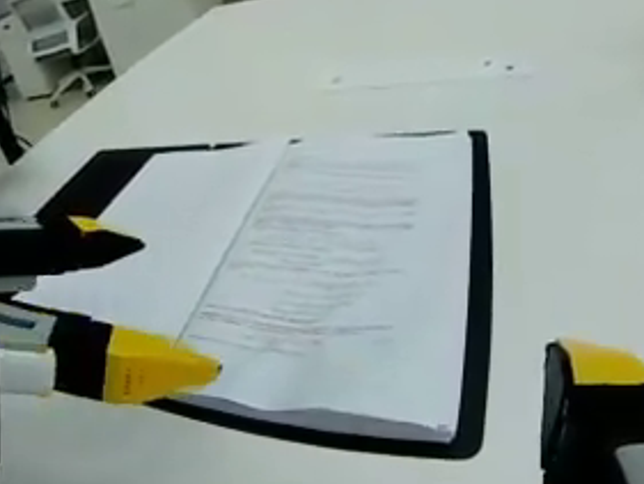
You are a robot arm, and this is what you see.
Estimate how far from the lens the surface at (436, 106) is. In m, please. 0.51
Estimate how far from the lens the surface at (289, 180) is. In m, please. 0.44
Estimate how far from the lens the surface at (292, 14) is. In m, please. 0.91
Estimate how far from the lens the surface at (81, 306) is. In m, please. 0.37
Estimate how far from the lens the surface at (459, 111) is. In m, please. 0.49
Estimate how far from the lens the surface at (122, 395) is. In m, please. 0.18
